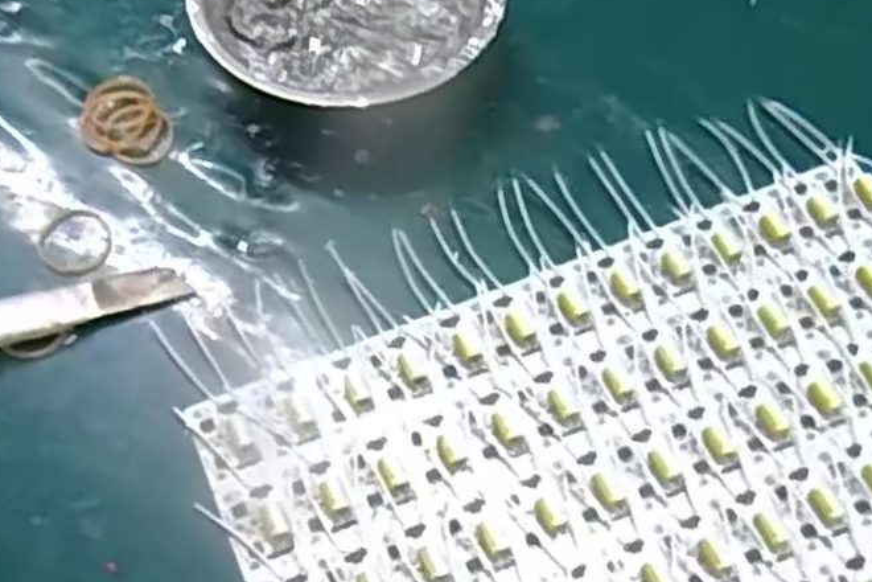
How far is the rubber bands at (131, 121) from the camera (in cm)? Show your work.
Edges: (78, 125), (173, 125)
Physical size ~ 4.1 cm
Size in pixels = 173 - 78 = 95 px
Focal length ~ 1000 px
Depth = focal length * physical size / size in pixels = 1000 * 4.1 / 95 = 43.2 cm
